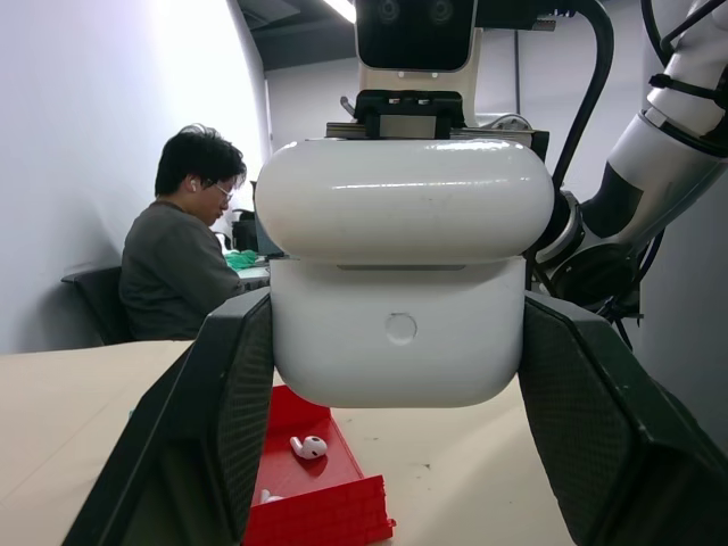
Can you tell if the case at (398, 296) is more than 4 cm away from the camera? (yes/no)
Yes.
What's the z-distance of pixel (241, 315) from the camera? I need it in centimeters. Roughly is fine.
8 cm.
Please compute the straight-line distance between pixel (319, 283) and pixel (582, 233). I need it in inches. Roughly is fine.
12 in.
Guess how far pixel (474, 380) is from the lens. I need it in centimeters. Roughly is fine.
9 cm.
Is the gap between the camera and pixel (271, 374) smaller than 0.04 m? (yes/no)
No.
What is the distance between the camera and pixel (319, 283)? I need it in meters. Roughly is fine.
0.09 m.
